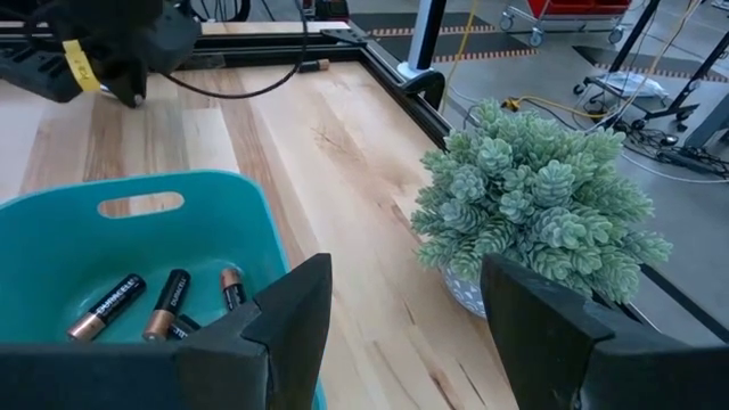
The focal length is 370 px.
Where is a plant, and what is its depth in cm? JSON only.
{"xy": [527, 199], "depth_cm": 20.1}
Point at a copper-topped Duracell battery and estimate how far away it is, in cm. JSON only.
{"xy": [117, 300], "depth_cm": 23.3}
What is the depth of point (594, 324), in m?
0.063
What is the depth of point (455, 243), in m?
0.231
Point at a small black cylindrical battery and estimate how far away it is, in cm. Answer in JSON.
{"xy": [180, 325], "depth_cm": 23.3}
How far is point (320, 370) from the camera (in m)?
0.234
